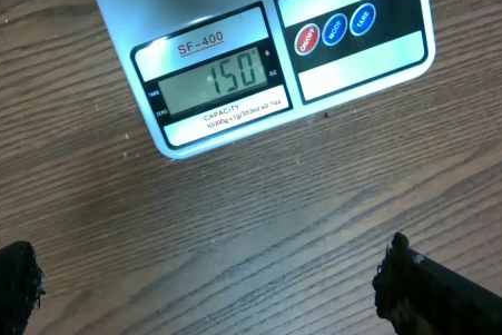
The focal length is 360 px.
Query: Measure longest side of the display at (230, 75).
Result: 5.2 centimeters
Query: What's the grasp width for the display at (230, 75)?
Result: 1.8 centimeters
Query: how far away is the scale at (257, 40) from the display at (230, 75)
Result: 2.1 centimeters
